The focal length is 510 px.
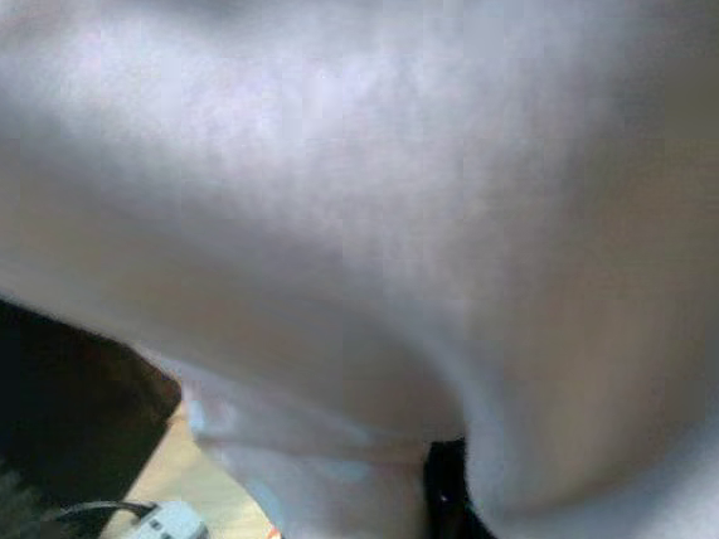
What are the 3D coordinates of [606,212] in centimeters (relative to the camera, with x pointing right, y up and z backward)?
(1.9, 0.4, -3.9)

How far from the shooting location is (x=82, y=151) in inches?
1.71

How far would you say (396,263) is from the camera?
0.047m

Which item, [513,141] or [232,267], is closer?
[513,141]

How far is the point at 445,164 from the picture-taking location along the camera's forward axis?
0.129 ft

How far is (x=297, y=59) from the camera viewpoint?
4.1 centimetres

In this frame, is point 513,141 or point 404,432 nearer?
point 513,141

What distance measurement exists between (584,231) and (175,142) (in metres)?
0.033

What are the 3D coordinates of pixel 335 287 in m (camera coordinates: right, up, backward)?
(-0.003, -0.002, -0.062)

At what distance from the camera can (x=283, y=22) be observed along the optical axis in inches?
1.61

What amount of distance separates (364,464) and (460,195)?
0.052 metres

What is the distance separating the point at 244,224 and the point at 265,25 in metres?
0.017

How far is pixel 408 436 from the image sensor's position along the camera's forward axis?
71 millimetres

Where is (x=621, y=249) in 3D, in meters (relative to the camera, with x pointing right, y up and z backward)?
(0.020, 0.002, -0.040)

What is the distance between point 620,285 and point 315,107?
1.10 inches

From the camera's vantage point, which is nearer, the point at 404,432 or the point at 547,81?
the point at 547,81

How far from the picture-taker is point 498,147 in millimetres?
38

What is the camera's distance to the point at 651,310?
0.042 meters

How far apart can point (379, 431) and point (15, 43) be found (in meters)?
0.063

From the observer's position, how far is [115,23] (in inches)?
1.67
